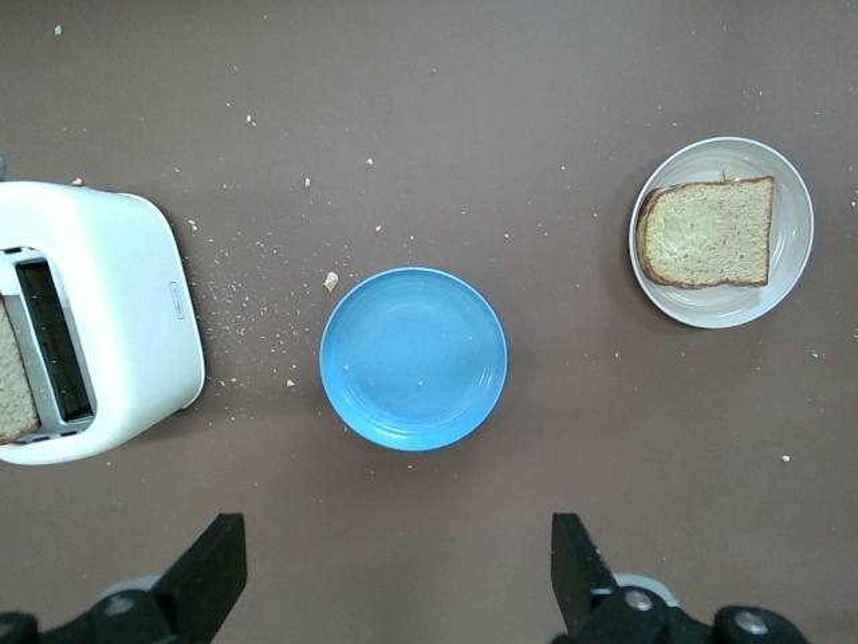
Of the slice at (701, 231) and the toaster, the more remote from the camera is the slice.
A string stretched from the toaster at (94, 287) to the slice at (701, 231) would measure 22.3 inches.
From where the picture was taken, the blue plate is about 22.3 inches away.
